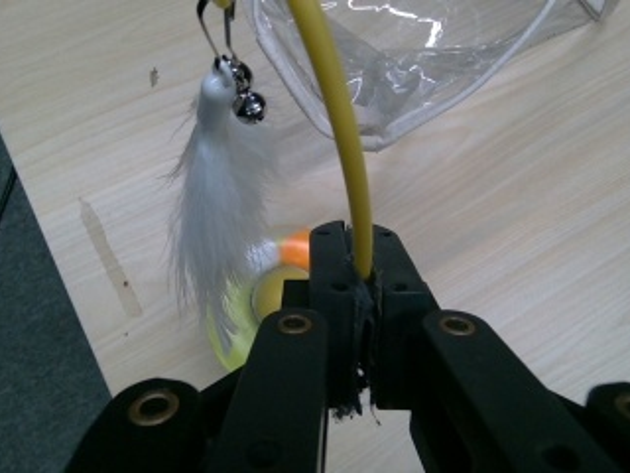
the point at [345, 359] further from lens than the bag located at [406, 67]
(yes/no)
no
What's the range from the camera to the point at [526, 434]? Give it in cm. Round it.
5 cm
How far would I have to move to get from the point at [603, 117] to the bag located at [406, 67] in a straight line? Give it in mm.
160 mm
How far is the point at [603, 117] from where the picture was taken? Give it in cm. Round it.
33 cm
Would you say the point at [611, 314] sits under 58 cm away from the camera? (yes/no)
yes
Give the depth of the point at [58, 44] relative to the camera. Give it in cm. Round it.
31 cm
